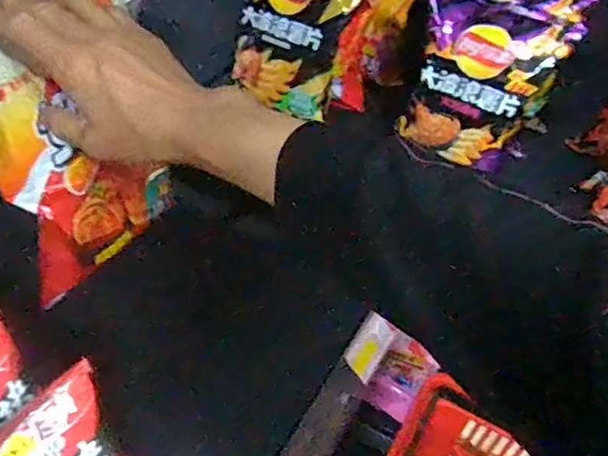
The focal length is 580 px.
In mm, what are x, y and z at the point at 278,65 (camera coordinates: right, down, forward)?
(-35, -198, 740)

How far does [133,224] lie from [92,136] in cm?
22.5

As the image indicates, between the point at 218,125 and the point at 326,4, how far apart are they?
40.3 centimetres

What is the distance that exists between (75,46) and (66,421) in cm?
23.2

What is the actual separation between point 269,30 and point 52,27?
1.276 ft

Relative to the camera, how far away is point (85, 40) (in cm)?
37.7

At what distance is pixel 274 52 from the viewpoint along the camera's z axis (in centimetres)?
73.7

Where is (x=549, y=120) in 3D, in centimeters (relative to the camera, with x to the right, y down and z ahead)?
(32.4, -14.0, 80.6)

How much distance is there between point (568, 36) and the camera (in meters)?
0.64

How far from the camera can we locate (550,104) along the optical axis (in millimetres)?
796

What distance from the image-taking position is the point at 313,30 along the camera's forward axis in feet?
2.34

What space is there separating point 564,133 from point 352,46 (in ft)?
0.99

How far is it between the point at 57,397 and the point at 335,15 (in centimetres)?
54.2

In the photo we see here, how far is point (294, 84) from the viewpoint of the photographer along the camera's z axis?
745mm

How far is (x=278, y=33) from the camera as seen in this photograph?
0.73 meters

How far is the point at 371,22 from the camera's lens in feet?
2.66

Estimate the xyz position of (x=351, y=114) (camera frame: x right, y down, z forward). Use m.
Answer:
(0.063, -0.156, 0.834)

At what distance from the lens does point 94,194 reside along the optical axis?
538 millimetres
